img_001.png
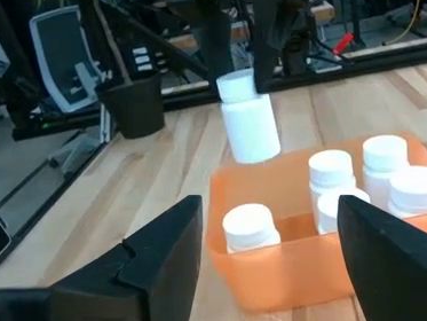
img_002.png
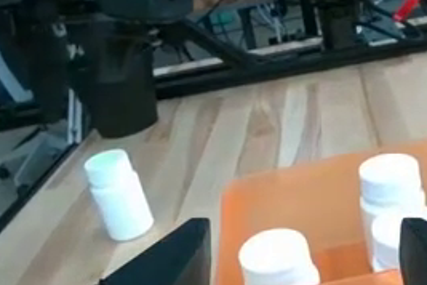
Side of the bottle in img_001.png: right.
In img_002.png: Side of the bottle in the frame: left.
